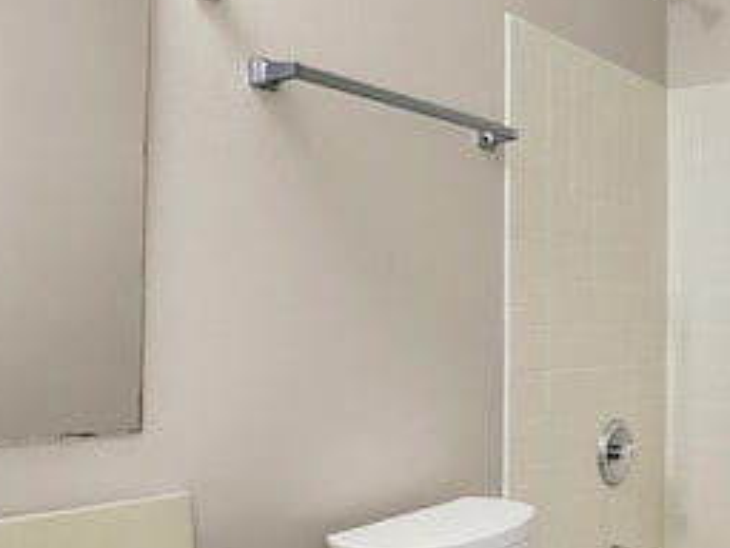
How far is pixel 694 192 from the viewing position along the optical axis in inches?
101

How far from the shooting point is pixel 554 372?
2.15m

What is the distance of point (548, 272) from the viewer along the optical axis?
7.03 ft

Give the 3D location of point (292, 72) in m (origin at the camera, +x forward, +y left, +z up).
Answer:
(1.53, 0.10, 0.32)

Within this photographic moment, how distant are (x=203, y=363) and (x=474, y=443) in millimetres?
693

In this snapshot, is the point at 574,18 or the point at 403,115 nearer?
the point at 403,115

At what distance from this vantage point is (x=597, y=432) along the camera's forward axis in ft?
7.48

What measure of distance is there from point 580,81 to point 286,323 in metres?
1.12

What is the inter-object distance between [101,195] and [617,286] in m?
1.44

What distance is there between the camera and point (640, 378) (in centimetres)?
246

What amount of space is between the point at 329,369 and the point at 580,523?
916 mm

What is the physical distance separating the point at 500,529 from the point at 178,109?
2.88 ft

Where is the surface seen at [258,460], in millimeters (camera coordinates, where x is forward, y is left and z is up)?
(1539, 166, -307)

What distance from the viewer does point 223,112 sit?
1528 millimetres

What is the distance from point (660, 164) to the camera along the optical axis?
260 cm

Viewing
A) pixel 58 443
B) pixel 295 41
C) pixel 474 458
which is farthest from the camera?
pixel 474 458

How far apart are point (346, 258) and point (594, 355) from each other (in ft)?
2.90

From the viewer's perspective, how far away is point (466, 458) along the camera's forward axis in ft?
6.26

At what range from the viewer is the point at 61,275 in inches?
52.7

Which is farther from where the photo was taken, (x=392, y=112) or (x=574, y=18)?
(x=574, y=18)

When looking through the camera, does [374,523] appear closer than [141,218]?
No

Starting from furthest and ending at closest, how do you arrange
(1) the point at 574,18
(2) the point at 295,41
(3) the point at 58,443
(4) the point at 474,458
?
(1) the point at 574,18 → (4) the point at 474,458 → (2) the point at 295,41 → (3) the point at 58,443

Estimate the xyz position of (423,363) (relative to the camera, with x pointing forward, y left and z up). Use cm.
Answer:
(184, -12, -18)
